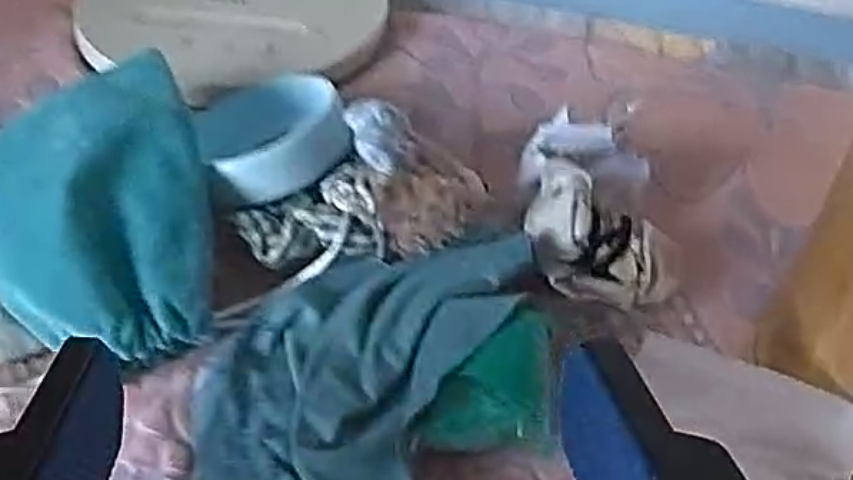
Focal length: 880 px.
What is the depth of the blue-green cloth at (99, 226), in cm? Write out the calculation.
Physical size ≈ 10.1 cm
Edges: (46, 97), (155, 361)
Size in the image = √((155 - 46)² + (361 - 97)²) = 286 px
Depth = focal length × physical size / size in the image = 880 × 10.1 / 286 = 31.1 cm
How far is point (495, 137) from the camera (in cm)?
37.6
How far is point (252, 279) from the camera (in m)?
0.310
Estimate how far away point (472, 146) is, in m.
0.372
